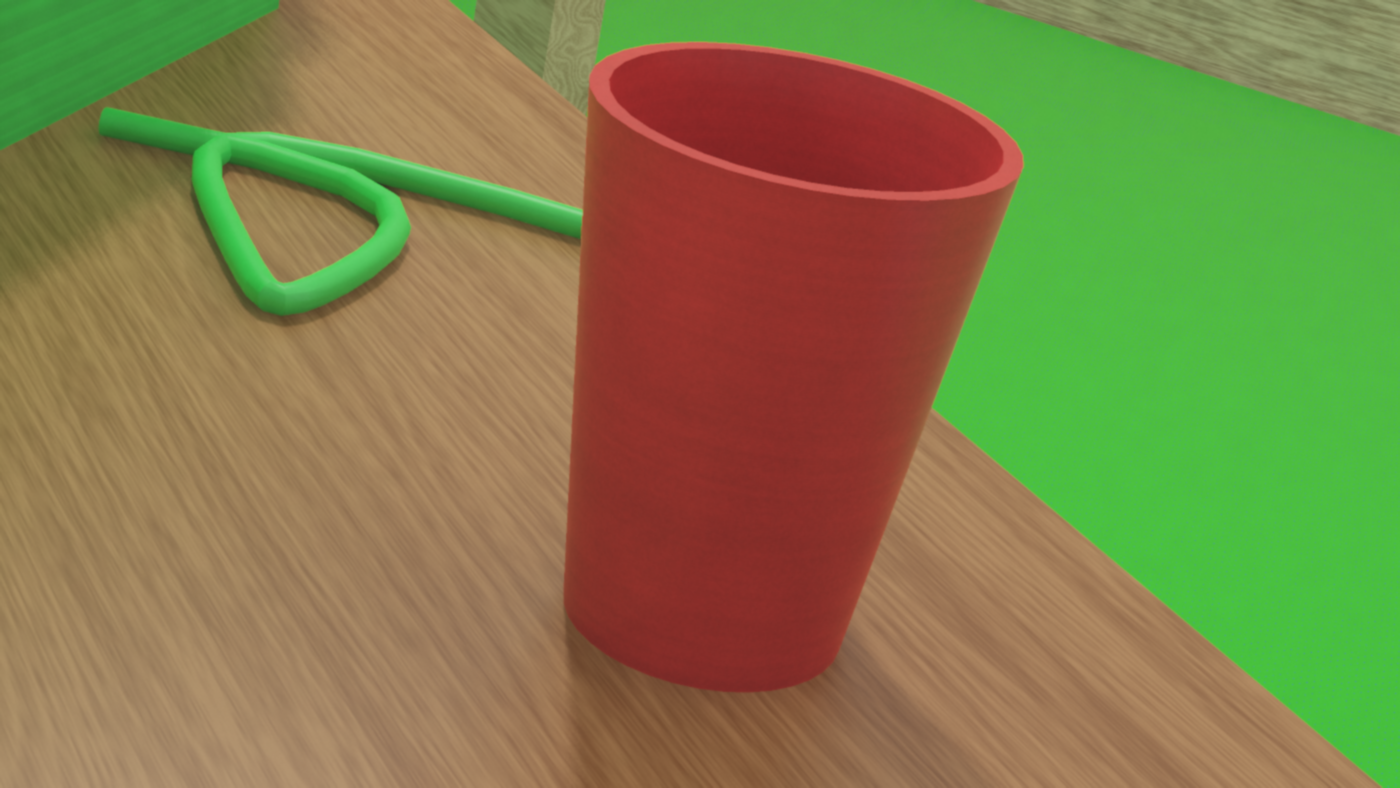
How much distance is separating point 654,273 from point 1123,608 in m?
0.127

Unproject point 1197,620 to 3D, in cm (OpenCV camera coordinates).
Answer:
(43.6, 19.8, 212.8)

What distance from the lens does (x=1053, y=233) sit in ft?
9.817

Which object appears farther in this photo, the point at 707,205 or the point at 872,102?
the point at 872,102

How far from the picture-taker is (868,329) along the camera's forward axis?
34.9 cm

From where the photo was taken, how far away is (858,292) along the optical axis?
1.129 feet

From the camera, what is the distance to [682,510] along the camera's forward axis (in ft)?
1.194

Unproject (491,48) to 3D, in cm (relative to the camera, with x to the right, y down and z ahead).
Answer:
(-5.7, -9.4, 66.0)

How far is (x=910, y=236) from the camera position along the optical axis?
1.121ft

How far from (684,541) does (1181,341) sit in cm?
243.3

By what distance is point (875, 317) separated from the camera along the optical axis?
34.8cm

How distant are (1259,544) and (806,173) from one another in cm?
196.9

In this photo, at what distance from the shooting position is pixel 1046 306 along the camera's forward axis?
2.759 meters

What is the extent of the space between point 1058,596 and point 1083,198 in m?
2.758

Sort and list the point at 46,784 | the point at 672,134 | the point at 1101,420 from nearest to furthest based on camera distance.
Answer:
the point at 46,784 → the point at 672,134 → the point at 1101,420

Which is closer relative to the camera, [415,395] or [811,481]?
[811,481]

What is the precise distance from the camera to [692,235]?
343 mm

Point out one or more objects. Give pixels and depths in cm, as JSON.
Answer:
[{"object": "cup", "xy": [759, 345], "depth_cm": 34.8}]
